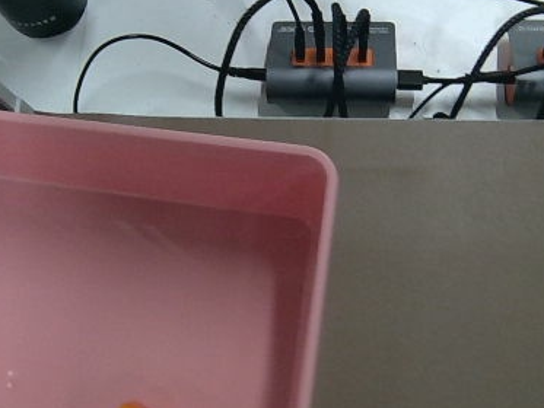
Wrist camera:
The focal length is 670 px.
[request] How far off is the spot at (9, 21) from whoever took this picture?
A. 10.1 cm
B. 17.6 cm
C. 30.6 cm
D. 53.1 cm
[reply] D
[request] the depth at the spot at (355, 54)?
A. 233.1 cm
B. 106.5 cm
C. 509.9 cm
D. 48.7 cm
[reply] D
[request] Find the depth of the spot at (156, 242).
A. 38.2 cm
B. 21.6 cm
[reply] A
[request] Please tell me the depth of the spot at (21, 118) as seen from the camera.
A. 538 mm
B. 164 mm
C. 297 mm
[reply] C
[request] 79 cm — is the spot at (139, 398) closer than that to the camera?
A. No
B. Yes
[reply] B
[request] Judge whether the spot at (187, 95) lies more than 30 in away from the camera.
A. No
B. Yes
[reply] A
